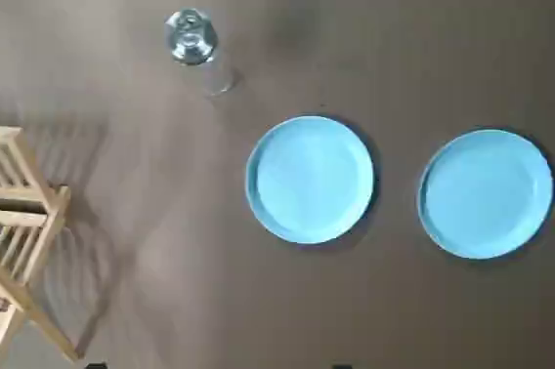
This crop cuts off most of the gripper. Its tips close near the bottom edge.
the blue plate seen at <311, 178> horizontal side vs hand:
right
tool tip to the blue plate seen at <311, 178> along axis:
43cm
Vertical TCP aim correction toward the blue plate seen at <311, 178> (wrist cam):
up
